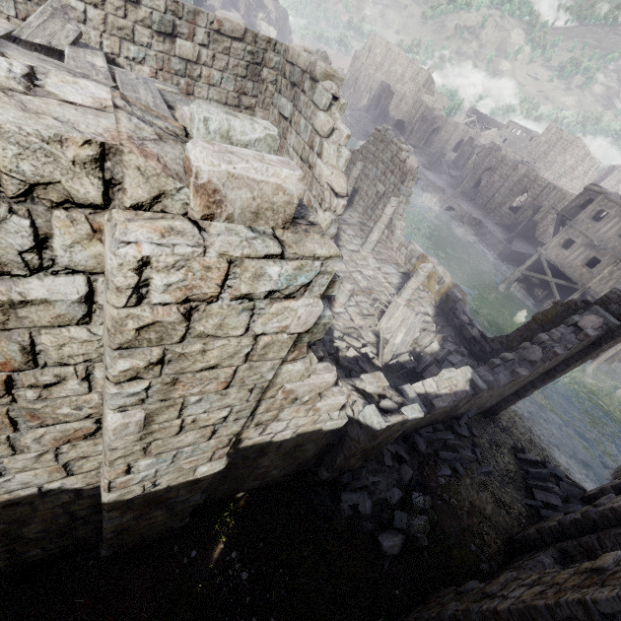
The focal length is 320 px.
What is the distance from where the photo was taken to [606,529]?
713cm

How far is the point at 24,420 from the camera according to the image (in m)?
2.43

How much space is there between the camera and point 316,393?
450 centimetres

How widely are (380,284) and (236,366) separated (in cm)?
1408

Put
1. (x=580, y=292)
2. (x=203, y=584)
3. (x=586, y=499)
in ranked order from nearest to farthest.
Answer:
(x=203, y=584)
(x=586, y=499)
(x=580, y=292)

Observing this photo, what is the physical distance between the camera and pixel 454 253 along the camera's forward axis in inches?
1307

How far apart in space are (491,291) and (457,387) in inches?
964

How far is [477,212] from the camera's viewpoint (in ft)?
136

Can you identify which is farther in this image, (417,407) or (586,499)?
(586,499)

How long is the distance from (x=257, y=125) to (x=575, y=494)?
16044 millimetres

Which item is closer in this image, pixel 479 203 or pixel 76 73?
pixel 76 73

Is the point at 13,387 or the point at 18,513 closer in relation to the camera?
the point at 13,387

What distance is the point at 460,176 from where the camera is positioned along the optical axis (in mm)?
47239

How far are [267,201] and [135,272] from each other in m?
0.78

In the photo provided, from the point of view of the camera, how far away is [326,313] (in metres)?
3.03

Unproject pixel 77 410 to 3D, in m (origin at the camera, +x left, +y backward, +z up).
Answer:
(1.91, -2.58, -0.82)

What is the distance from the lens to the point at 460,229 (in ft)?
126

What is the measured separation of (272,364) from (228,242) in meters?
1.32

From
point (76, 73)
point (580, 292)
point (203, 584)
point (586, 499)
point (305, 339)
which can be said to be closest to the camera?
point (305, 339)

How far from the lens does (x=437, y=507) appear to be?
913 cm

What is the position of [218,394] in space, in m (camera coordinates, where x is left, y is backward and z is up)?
(0.79, -2.70, -0.72)

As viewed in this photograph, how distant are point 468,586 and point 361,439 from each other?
3626mm

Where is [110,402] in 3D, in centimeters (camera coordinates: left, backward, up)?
(138, -218, -64)
